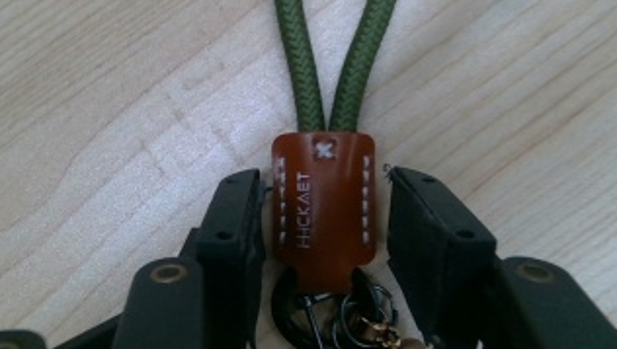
i need the depth for the spot at (293,41) Approximately 10.9cm.
Can you estimate how far the spot at (166,244) is from the spot at (293,41)? Close to 6.4cm.
Say how far the spot at (592,65) is from the spot at (239,232). Just about 10.6cm.
Order the spot at (258,38) and the spot at (239,232) by distance to the camera: which is closest? The nearer one is the spot at (239,232).
How far back from the lens is the spot at (166,244)? That's 11.3cm.
Which is closest to the camera between the spot at (450,310) and the spot at (592,65)? The spot at (450,310).
